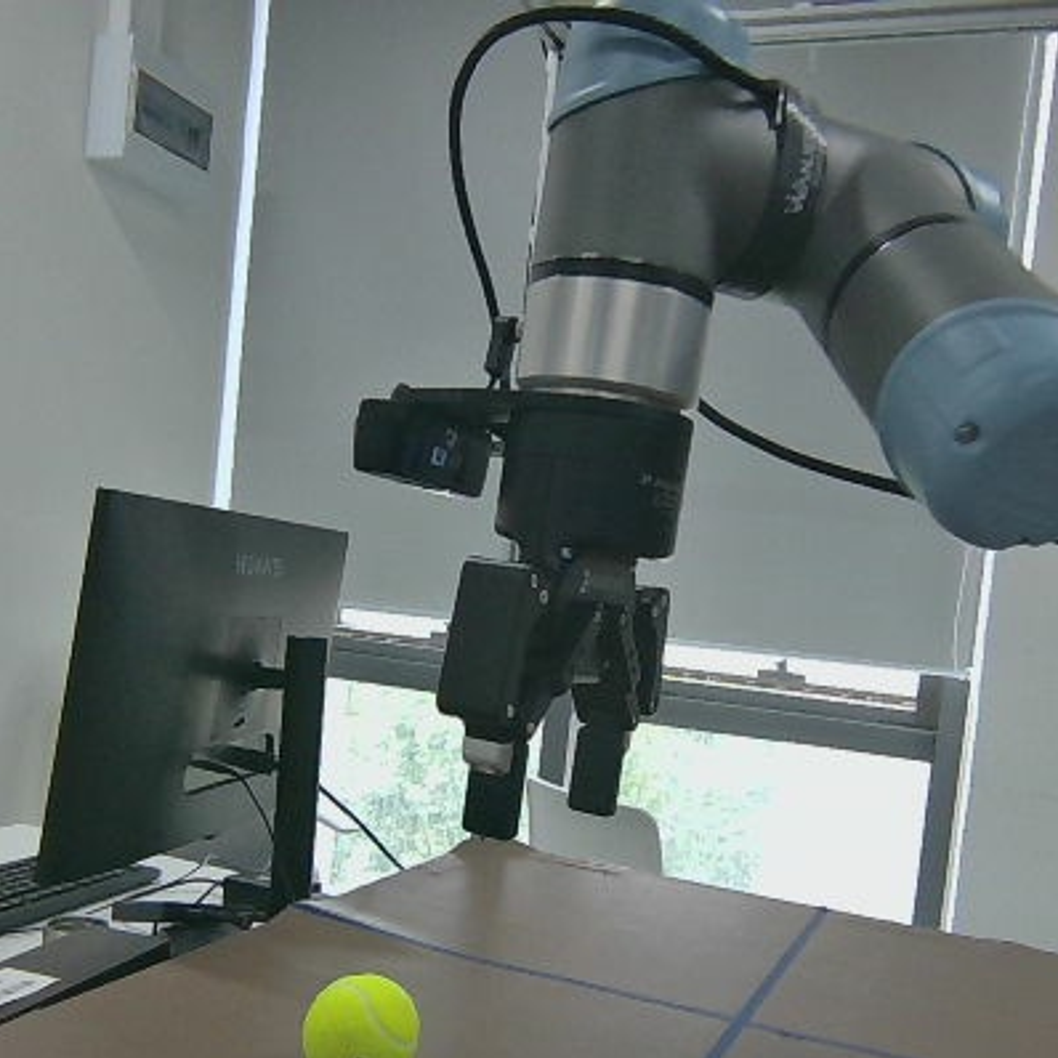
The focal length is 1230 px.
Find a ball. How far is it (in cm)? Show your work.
Position in the image: (365, 1022)
Opposite edges: (304, 1034), (418, 1034)
Apparent size = 418 - 304 = 114 px
Real size ≈ 6.7 cm
Distance = focal length × real size / apparent size = 1230 × 6.7 / 114 = 72.3 cm
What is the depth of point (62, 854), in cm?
97.3
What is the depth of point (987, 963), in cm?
114.9
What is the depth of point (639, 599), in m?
0.542
